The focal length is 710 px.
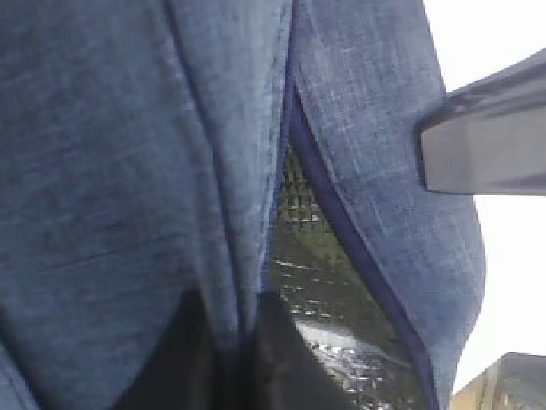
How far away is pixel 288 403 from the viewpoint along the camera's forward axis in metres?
0.09

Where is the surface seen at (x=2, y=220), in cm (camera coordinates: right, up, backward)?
(-4.6, -0.3, -11.9)

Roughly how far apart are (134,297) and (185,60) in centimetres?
4.2

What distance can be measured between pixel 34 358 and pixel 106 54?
5.9 centimetres

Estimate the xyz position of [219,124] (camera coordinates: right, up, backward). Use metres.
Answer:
(-0.008, 0.012, -0.103)

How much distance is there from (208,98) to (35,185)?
0.03 meters

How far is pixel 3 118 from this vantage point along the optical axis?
111mm

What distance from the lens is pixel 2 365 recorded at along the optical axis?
131 millimetres

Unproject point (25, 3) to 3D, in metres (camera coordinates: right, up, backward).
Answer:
(-0.037, 0.030, -0.103)

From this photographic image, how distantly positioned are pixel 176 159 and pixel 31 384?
0.06 m

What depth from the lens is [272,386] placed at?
8.9 centimetres

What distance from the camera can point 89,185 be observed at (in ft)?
0.37

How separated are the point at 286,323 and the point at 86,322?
3.8cm

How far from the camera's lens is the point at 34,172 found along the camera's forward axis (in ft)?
0.37

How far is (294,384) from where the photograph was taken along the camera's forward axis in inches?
3.51

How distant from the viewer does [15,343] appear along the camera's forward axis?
0.423 feet

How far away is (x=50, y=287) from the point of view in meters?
0.12
